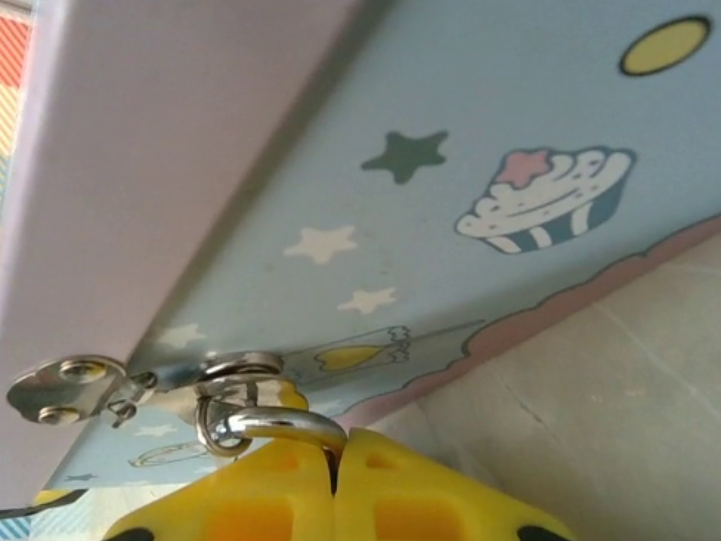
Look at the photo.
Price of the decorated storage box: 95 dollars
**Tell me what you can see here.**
I see my yellow gripper fingers at a metal ring on the latch of a pale blue box decorated with stars and sweets, with a pinkish lid and a grey surface beside it.

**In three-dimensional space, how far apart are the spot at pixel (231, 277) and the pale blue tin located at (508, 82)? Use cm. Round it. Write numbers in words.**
four centimetres

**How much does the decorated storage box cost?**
The decorated storage box costs 95 dollars.

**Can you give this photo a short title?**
Gripper at a box's metal latch

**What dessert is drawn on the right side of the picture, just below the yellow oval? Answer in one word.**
Cupcake

